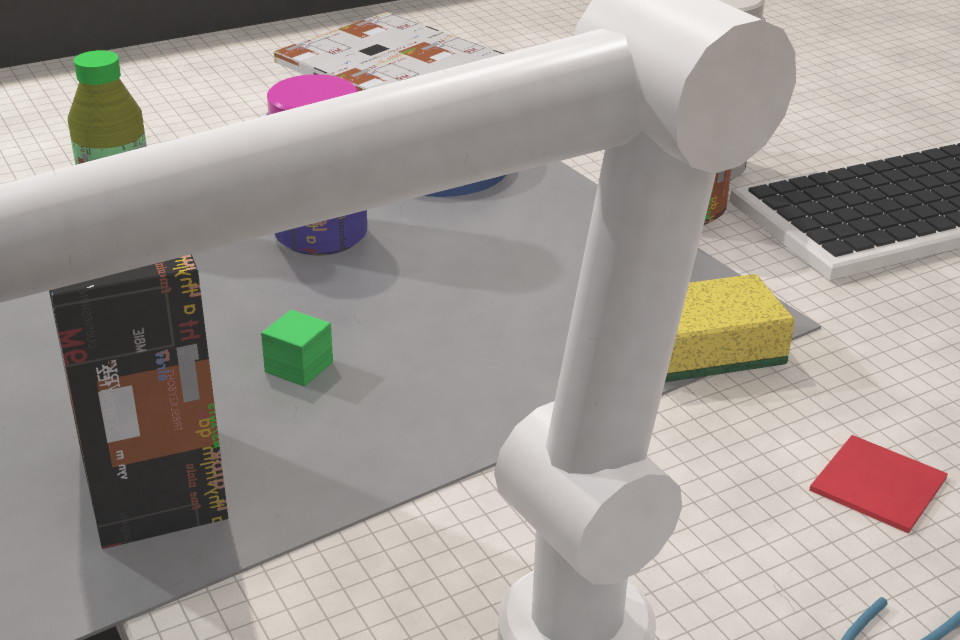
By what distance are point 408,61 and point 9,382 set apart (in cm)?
56.0

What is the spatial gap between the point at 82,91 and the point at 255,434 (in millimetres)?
294

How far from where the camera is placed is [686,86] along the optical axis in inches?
17.50

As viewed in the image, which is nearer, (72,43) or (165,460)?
(165,460)

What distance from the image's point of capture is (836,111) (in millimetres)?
1188

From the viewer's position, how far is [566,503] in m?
0.544

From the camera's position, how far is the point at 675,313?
0.516 meters

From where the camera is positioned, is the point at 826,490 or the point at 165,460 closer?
the point at 165,460

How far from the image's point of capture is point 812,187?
3.360ft

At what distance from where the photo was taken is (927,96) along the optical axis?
1.219m

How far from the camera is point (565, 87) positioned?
0.464 metres

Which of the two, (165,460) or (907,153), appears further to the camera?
(907,153)

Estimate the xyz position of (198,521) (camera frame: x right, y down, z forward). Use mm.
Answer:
(-153, 109, 707)

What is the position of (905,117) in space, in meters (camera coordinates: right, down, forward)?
(0.385, -0.183, 1.179)

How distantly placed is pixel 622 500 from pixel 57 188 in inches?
10.02

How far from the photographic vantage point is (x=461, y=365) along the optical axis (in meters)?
0.840

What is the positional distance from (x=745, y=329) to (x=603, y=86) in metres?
0.388
